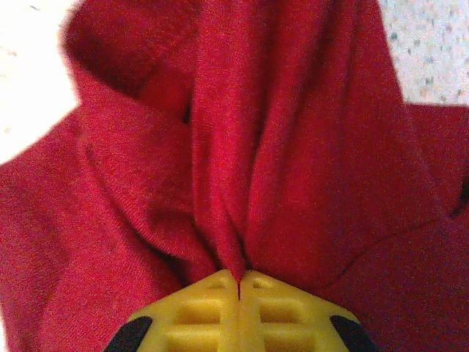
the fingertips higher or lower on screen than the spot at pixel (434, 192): Lower.
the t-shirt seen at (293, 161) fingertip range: 45 millimeters.
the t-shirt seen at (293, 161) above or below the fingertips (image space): Above.
